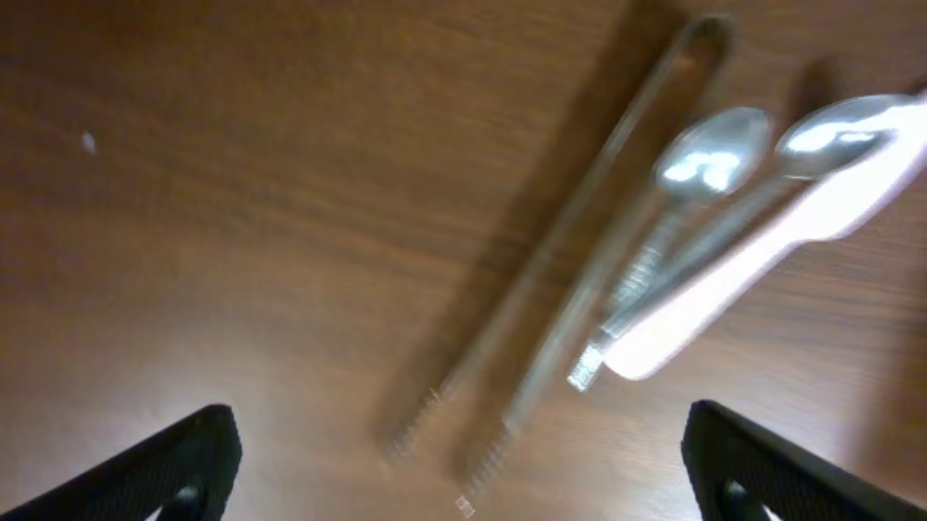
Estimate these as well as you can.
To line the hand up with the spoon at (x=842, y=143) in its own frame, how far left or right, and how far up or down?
right 5.8 inches, up 1.3 inches
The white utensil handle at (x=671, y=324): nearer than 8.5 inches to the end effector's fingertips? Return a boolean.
true
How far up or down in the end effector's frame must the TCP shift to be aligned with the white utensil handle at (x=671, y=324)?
down 1.7 inches
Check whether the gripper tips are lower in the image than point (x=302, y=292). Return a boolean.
true
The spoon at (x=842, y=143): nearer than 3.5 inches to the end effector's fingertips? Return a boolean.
false
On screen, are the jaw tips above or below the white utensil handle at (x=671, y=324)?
below
